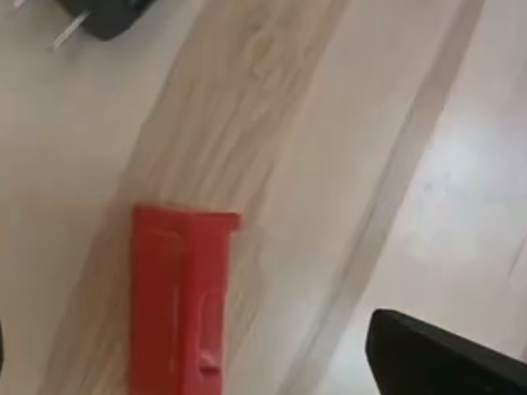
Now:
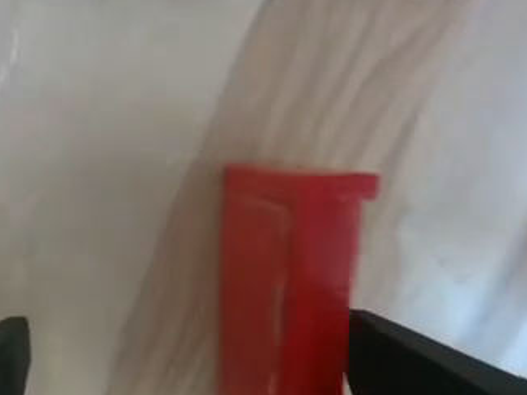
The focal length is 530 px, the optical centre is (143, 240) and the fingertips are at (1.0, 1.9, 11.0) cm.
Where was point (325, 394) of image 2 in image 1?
[210, 371]
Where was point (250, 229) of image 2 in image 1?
[154, 252]
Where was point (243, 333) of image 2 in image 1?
[150, 331]
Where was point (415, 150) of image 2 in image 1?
[268, 199]
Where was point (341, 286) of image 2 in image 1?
[219, 295]
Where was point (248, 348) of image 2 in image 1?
[154, 341]
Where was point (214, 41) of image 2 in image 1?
[127, 115]
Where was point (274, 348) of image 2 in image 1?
[173, 338]
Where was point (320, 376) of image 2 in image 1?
[207, 359]
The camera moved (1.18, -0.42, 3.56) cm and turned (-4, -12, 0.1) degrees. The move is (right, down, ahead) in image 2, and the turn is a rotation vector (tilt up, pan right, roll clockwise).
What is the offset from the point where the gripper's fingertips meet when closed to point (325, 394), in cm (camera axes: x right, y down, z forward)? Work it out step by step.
Match in image 1: (210, 371)
Lens distortion: small
With the camera's turn undone = (210, 371) rotated by (4, 12, -0.1) degrees = (326, 338)
Parallax in y = 338 - 394 = -56 px
Pixels from centre = 338 - 240 = 98 px
Depth = (focal length × move down - pixels from centre × move ahead) / parallax = (530 × (-0.42) - 98 × 3.56) / (-56) = (-222.6 - 348.88) / (-56) = -571.48 / (-56) = 10.2 cm
Right of the camera = (x - centre x) × depth / focal length = (325 - 143) × 10.2 / 530 = 3.5 cm
Down from the camera = (y - centre y) × depth / focal length = (394 - 240) × 10.2 / 530 = 3.0 cm
Offset = (right, down, depth) - fingertips = (3.5, 3.0, 10.2) - (1.0, 1.9, 11.0) = (2.5, 1.1, -0.8) cm
Between the fingers? maybe
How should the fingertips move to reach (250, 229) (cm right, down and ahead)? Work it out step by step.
Match in image 1: (154, 252)
Lens distortion: small
With the camera's turn undone = (154, 252) rotated by (4, 12, -0.1) degrees = (267, 215)
Parallax in x = 267 - 250 = 17 px
Pixels from centre = 267 - 143 = 124 px
Depth = (focal length × move right - pixels from centre × move ahead) / parallax = (530 × 1.18 - 124 × 3.56) / 17 = (625.4 - 441.44) / 17 = 183.96 / 17 = 10.8 cm
Right of the camera = (x - centre x) × depth / focal length = (250 - 143) × 10.8 / 530 = 2.2 cm
Down from the camera = (y - centre y) × depth / focal length = (229 - 240) × 10.8 / 530 = -0.2 cm
Offset = (right, down, depth) - fingertips = (2.2, -0.2, 10.8) - (1.0, 1.9, 11.0) = (1.2, -2.1, -0.2) cm
Between the fingers? no
